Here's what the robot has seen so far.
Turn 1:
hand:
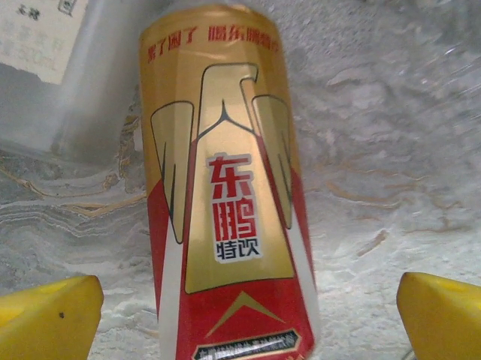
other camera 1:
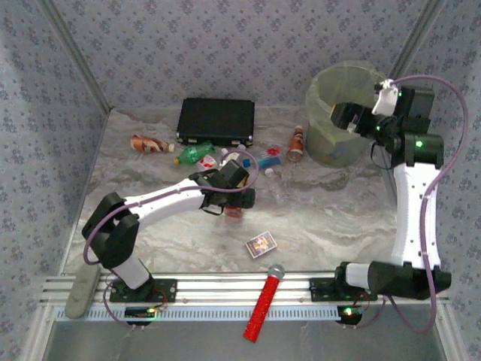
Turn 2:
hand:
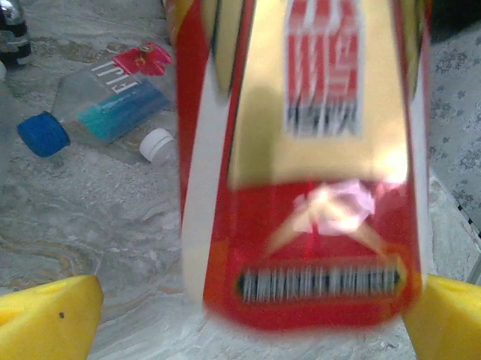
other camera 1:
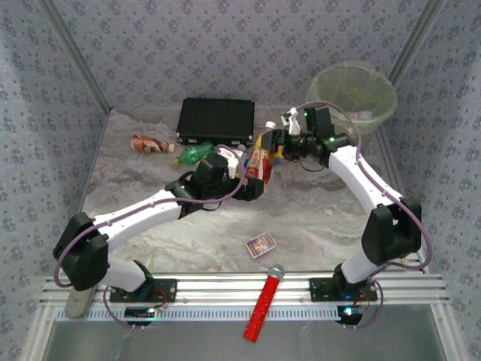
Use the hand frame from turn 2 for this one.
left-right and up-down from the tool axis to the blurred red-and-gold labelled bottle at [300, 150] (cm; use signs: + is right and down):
(+1.0, -5.1)
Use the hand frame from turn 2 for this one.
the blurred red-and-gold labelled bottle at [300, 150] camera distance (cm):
6.1
